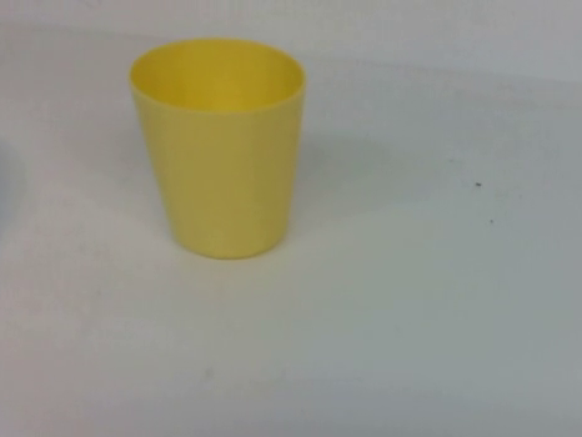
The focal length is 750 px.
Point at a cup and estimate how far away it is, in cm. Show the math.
Pixel: (220, 103)
Endpoints: (217, 39), (217, 257)
Apparent span = 257 − 39 = 218 px
Real span ≈ 10.7 cm
Distance = focal length × real span / apparent span = 750 × 10.7 / 218 = 36.8 cm
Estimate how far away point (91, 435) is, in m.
0.29
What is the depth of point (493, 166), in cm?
45.7
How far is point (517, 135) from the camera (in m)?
0.49
